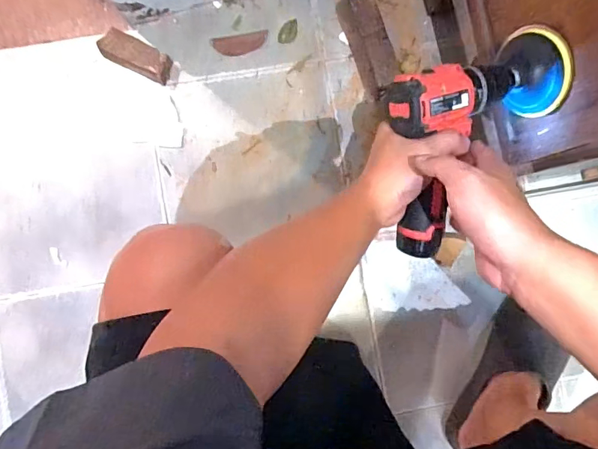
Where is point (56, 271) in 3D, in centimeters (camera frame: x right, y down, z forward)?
(-38.8, 7.5, 74.2)

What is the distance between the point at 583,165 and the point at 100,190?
0.816 meters

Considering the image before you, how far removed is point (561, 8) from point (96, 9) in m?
0.691

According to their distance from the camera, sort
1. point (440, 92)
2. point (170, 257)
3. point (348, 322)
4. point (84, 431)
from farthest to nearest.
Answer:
point (348, 322) → point (440, 92) → point (170, 257) → point (84, 431)

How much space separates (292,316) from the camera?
358 millimetres

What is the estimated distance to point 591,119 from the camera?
1.571 ft

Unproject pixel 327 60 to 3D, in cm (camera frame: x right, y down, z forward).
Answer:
(4.8, -27.7, 78.6)

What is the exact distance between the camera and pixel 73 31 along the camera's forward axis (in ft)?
2.534

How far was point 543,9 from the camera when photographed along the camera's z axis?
19.68 inches

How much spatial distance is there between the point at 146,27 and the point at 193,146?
218mm

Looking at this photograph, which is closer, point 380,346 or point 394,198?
point 394,198

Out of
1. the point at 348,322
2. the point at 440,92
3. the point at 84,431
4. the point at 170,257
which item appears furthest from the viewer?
the point at 348,322

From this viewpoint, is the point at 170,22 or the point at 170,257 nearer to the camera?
the point at 170,257

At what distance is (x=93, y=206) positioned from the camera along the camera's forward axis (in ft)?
2.508

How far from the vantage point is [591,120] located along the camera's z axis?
479 mm

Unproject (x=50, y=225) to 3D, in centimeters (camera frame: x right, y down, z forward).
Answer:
(-40.8, 0.1, 76.0)

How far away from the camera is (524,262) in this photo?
12.67 inches

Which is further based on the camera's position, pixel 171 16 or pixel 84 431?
pixel 171 16

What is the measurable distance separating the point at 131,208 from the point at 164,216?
55 mm

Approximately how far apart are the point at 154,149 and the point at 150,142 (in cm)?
1.3

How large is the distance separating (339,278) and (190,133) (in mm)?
460

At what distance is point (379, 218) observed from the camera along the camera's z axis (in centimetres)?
44.2

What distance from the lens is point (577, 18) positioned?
18.02 inches
